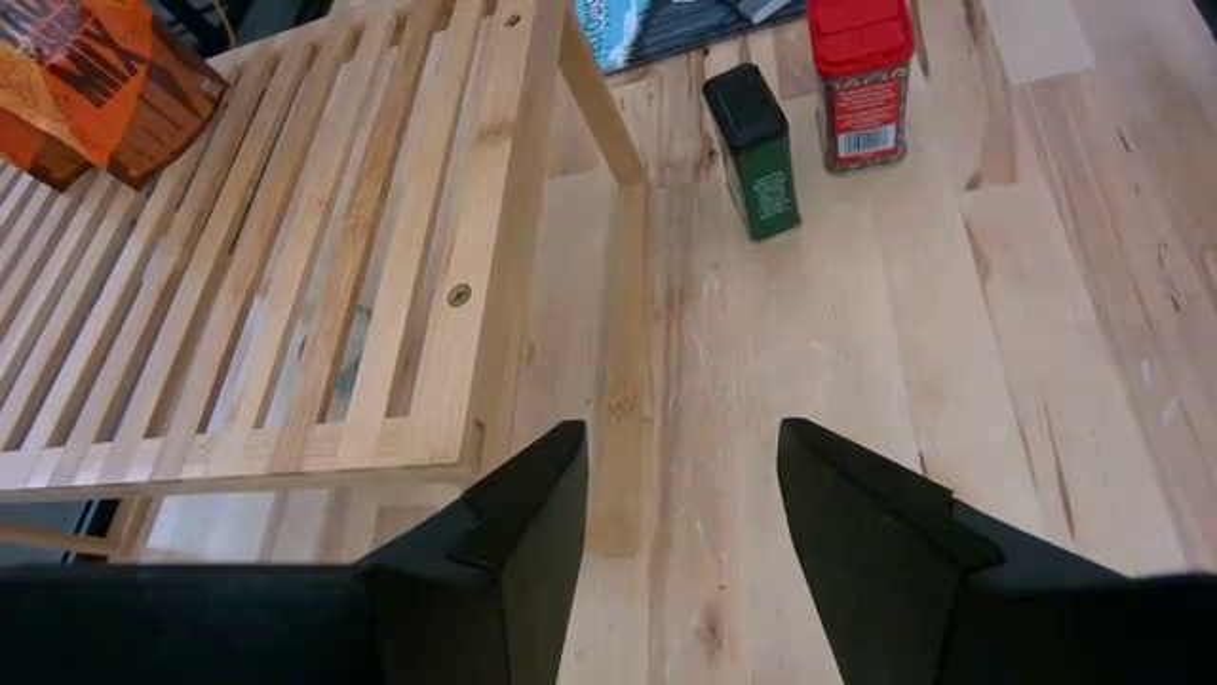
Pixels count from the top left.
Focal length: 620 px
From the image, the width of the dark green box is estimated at 3.2 centimeters.
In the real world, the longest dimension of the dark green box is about 10.1 centimeters.
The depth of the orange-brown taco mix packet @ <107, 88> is 28.9 centimeters.
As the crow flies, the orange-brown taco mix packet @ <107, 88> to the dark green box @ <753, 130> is 31.4 centimeters.
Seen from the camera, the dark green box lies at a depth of 31.7 centimeters.
